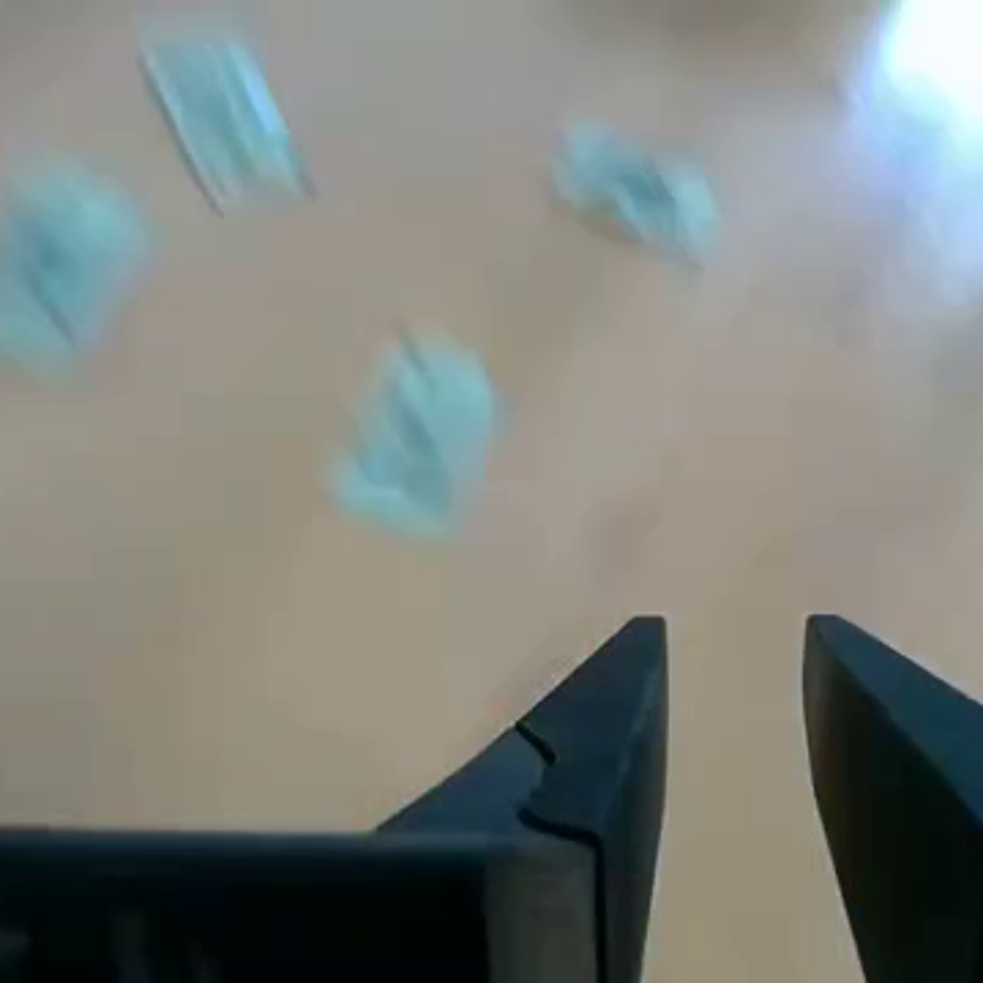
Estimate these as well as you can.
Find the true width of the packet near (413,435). I'd estimate 40 mm.
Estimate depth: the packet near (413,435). Depth: 275 mm.
